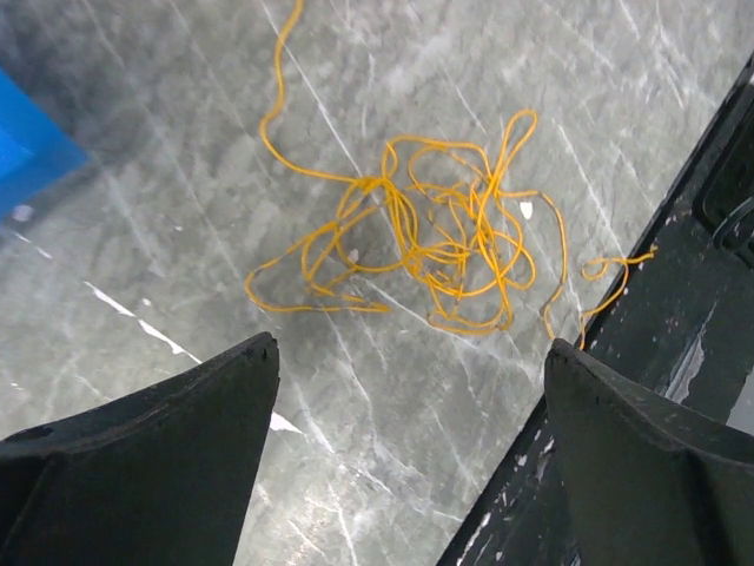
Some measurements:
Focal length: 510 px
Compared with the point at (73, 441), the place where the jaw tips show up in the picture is higher.
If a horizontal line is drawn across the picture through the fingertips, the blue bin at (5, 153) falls above it.
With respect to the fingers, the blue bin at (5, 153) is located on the left.
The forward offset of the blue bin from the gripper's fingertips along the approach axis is 5.7 centimetres.
